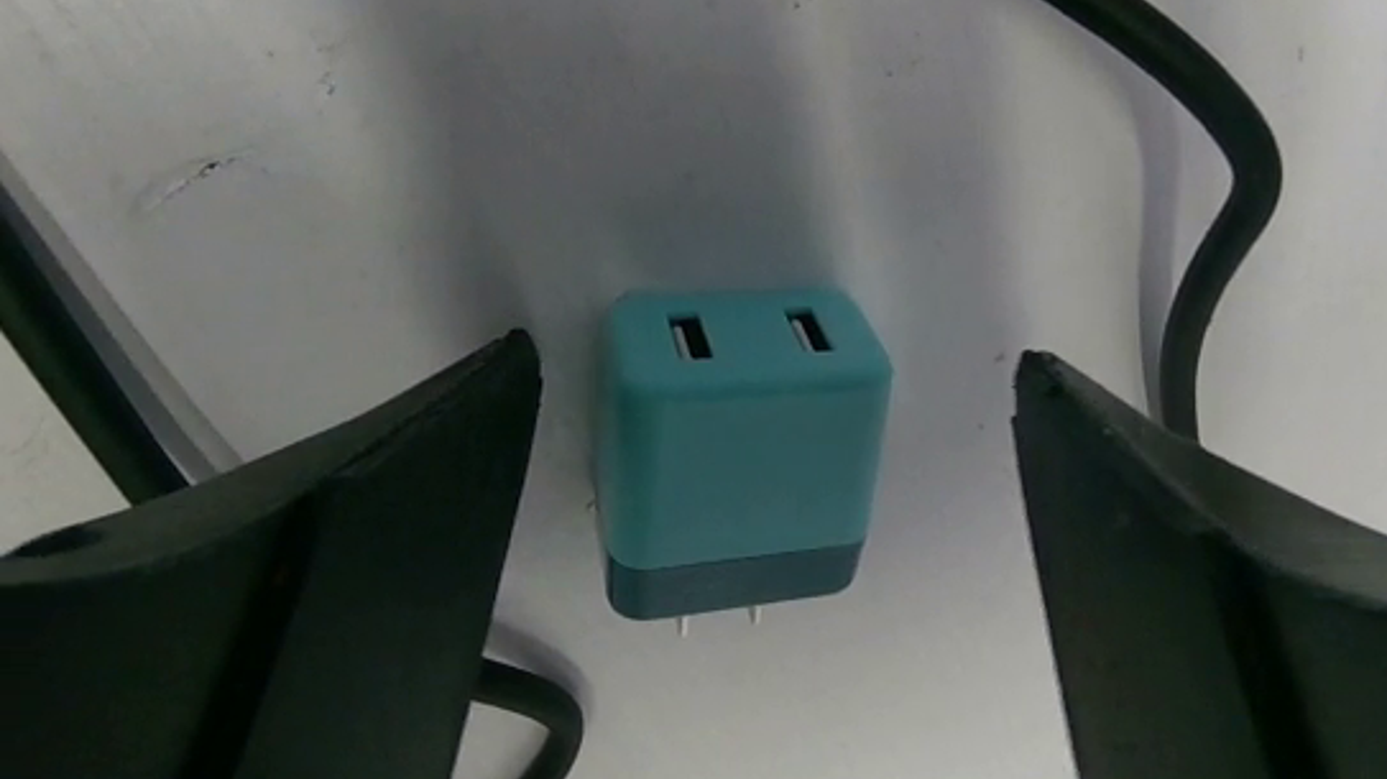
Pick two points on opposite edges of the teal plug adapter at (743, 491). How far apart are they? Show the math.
Real size ≈ 4.8 cm
Edges: (738, 291), (747, 605)
Size in the image = √((747 - 738)² + (605 - 291)²) = 314 px
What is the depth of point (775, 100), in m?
0.142
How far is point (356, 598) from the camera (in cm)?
9.2
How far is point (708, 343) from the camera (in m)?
0.144
